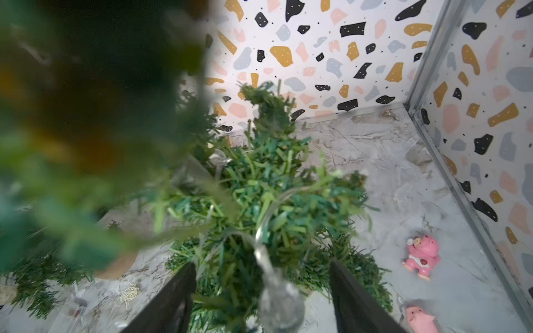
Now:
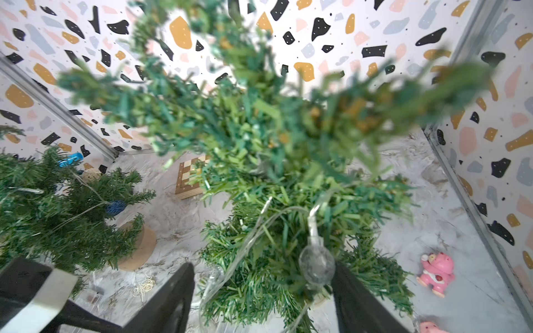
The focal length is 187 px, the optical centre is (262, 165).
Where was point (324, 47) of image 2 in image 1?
[300, 28]
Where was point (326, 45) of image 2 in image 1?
[301, 25]
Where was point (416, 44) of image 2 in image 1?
[396, 19]
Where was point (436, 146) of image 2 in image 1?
[421, 125]
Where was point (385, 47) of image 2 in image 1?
[363, 24]
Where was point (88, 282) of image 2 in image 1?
[68, 295]
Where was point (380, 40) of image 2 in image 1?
[358, 16]
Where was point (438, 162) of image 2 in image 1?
[422, 143]
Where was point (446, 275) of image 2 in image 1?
[431, 258]
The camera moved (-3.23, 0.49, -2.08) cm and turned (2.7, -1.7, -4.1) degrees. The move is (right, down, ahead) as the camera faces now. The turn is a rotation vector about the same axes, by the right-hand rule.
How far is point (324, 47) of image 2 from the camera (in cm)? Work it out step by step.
Same point in image 1: (300, 28)
Lens distortion: small, but non-square pixels can throw off triangulation
Estimated depth ≈ 44.9 cm
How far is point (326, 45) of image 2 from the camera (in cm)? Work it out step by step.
Same point in image 1: (301, 25)
Lens distortion: small, but non-square pixels can throw off triangulation
Estimated depth ≈ 44.4 cm
